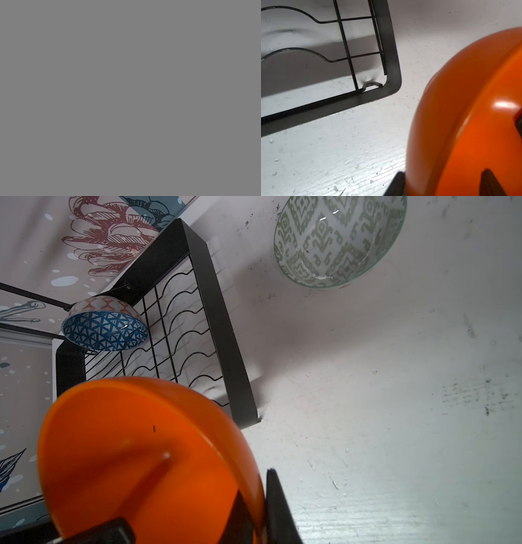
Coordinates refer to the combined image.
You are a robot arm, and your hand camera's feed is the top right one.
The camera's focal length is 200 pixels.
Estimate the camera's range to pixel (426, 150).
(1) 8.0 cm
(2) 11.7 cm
1
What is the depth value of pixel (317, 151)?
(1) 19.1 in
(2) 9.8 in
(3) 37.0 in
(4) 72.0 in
2
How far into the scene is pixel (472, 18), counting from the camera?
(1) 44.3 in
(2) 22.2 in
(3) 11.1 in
3
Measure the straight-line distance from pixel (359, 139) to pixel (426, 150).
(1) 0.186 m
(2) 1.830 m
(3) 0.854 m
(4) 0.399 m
1
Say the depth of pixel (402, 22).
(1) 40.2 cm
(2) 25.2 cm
2
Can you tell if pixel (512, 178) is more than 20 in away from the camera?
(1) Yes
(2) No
2
